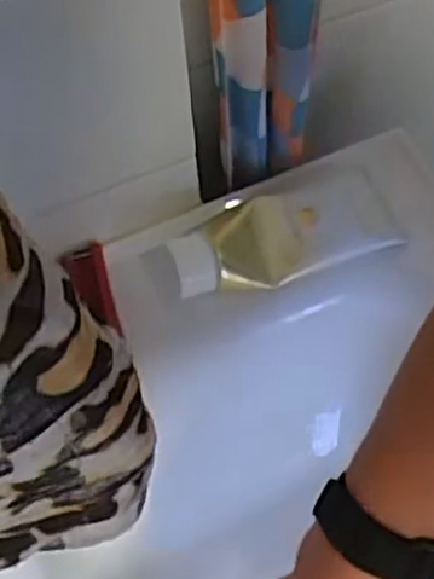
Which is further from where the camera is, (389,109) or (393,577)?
(389,109)

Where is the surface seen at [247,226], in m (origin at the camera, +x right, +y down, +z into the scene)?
(0.021, -0.044, 0.580)

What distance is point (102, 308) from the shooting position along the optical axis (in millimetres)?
612

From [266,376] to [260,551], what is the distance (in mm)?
150

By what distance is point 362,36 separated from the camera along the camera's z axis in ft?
2.090

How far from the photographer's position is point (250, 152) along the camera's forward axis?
1.994 feet

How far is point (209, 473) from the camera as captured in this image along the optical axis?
64.7 centimetres

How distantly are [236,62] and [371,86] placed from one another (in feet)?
0.672

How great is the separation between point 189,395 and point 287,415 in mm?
80

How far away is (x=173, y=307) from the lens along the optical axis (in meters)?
0.607

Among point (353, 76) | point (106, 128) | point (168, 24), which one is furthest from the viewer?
point (353, 76)

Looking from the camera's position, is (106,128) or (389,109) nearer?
(106,128)

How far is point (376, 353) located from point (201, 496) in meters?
0.174

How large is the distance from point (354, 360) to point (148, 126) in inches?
9.43

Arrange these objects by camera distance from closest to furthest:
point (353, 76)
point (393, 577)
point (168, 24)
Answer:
1. point (393, 577)
2. point (168, 24)
3. point (353, 76)

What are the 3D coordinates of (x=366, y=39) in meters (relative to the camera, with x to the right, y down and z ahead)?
(0.119, -0.199, 0.641)

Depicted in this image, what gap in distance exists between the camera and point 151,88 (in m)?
0.522

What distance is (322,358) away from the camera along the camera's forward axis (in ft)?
2.060

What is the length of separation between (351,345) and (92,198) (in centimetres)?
22.1

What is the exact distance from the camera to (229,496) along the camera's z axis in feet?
2.149

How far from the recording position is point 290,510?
2.201 feet

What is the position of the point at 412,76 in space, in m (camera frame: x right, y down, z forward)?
(0.172, -0.186, 0.705)

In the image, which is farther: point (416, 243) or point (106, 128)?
point (416, 243)
